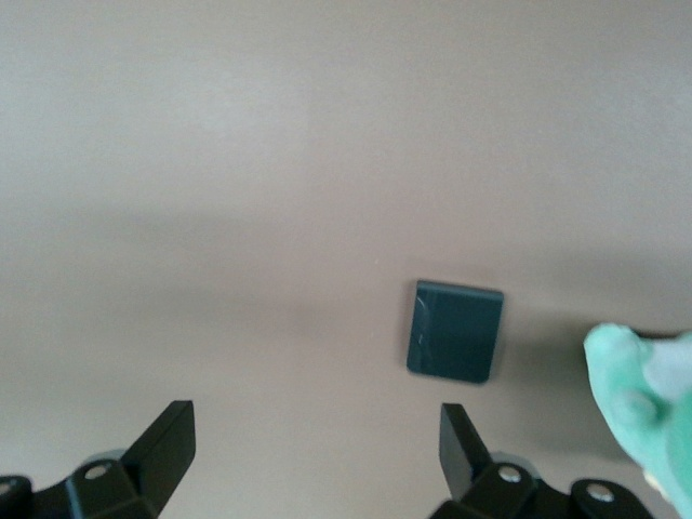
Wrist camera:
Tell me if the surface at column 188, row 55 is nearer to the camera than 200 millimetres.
nope

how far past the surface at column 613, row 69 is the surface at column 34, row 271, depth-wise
approximately 142 millimetres

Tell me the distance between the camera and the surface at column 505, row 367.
approximately 365 millimetres

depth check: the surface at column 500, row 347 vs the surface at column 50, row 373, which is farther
the surface at column 50, row 373

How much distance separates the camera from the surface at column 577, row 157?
approximately 318 millimetres

